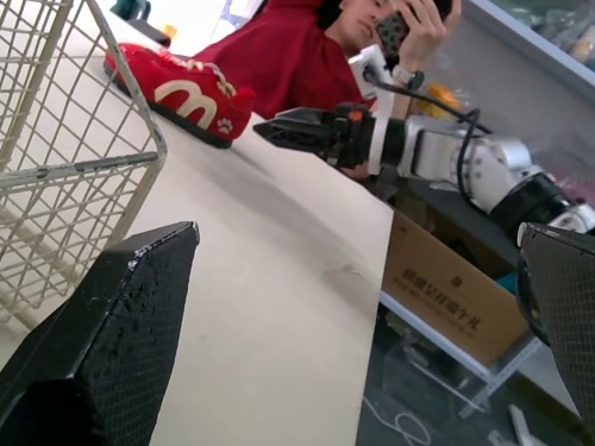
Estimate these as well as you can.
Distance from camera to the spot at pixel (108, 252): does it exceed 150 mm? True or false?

False.

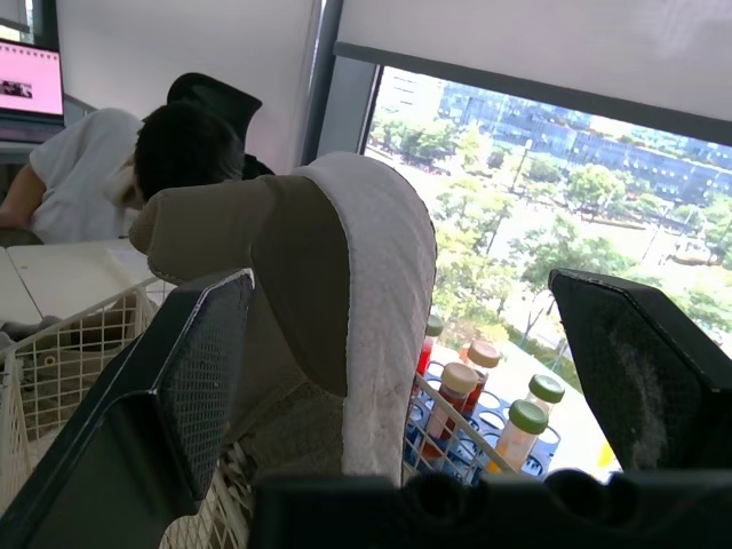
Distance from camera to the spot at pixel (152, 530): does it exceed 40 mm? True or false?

True.

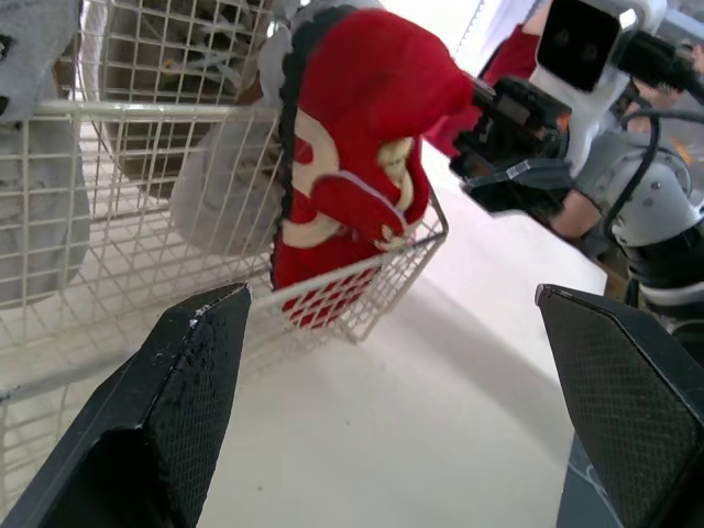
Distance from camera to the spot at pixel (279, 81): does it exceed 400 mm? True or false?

False.

